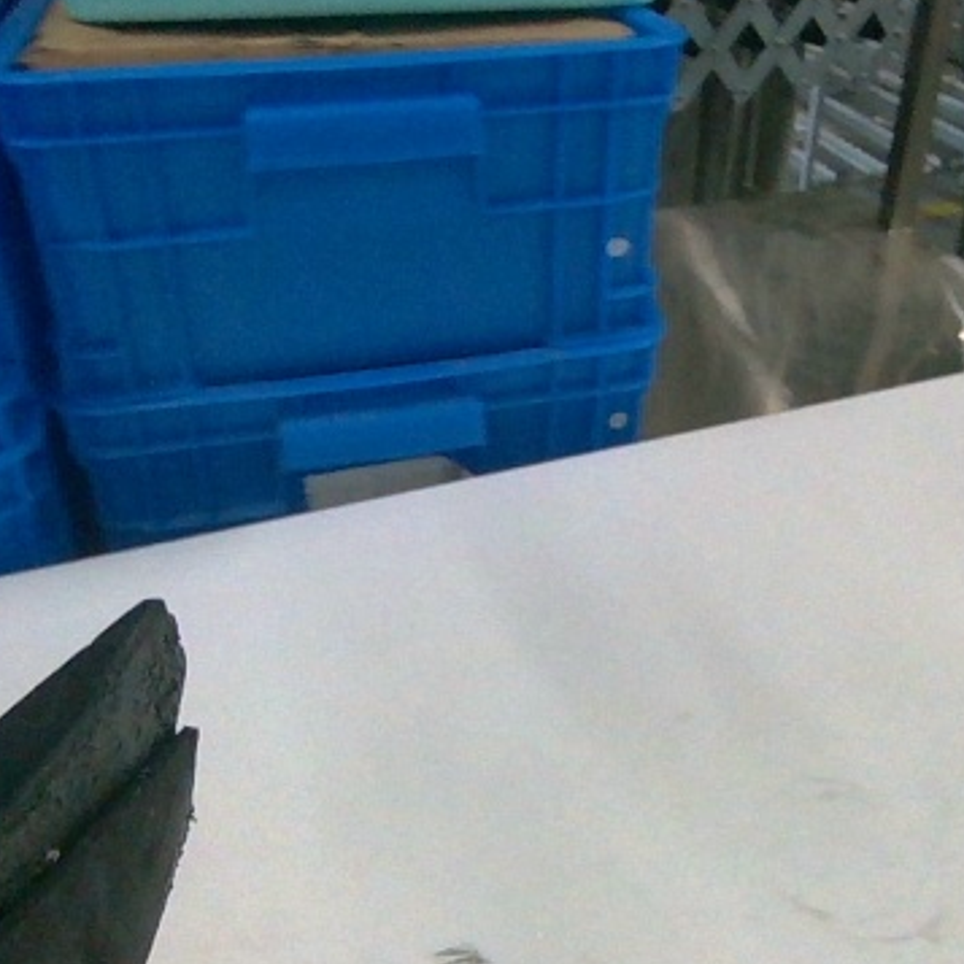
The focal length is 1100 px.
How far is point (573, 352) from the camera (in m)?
0.587
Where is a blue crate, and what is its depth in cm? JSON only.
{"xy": [284, 220], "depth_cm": 50.7}
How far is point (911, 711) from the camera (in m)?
0.433
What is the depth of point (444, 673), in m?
0.450
